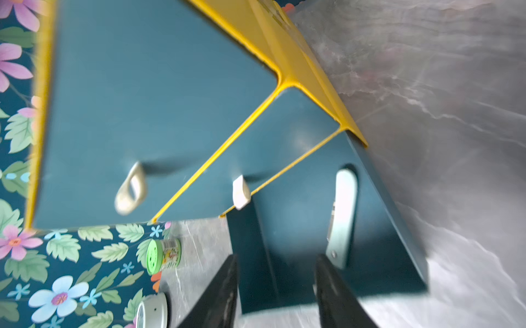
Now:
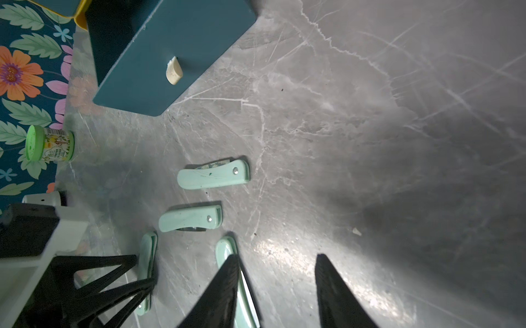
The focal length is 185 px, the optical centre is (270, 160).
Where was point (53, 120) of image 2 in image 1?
hidden
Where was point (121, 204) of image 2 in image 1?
out of view
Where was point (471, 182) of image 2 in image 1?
out of view
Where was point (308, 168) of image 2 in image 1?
out of view
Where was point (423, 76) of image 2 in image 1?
out of view
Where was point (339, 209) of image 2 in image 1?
out of view
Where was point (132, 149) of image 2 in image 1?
hidden
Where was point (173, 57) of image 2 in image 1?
hidden
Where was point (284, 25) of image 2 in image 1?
[480, 296]
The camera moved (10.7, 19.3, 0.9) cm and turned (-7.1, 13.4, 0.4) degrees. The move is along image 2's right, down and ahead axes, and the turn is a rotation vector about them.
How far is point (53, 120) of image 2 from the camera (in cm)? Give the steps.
In image 1: hidden, so can't triangulate
Depth ≈ 47.8 cm
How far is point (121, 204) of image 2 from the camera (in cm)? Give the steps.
In image 1: out of view, so can't triangulate
Depth ≈ 29.0 cm
